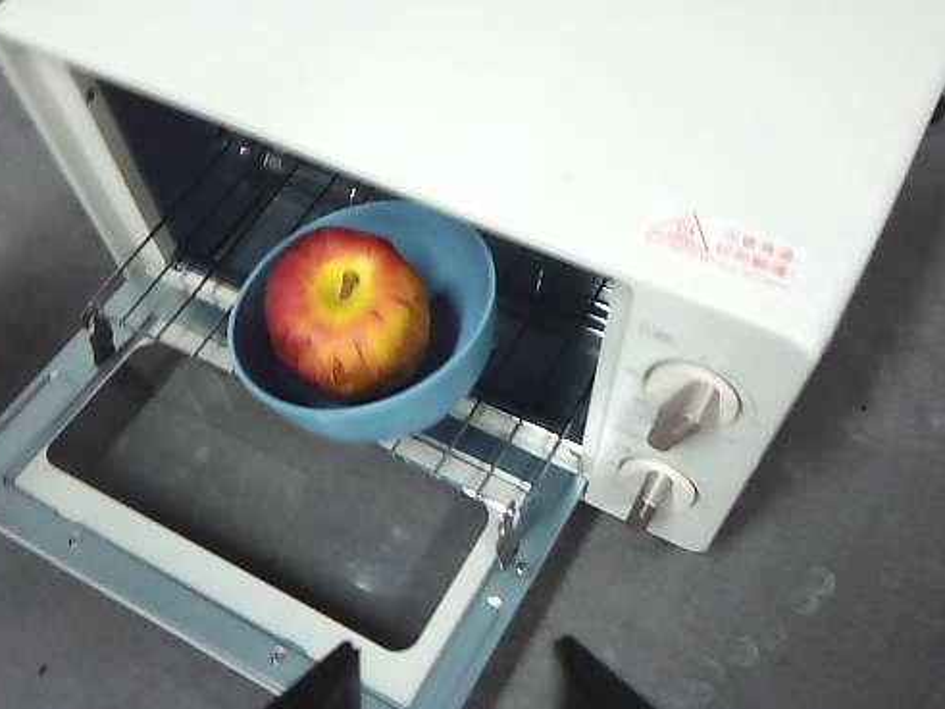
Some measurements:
Q1. To reach the oven located at (591, 116), how far do I go left or right, up or down, forward or back?
A1. right by 5.0 cm / up by 7.4 cm / forward by 23.6 cm

Q2. Does the apple located at (345, 315) sit on the left-hand side of the gripper in this picture?
A2. yep

Q3. side-to-side offset of the bowl located at (447, 368) from fingertips
A3. left by 0.2 cm

Q4. Along the approach axis only, how far from the fingertips to the bowl located at (447, 368)?
A4. about 23.0 cm

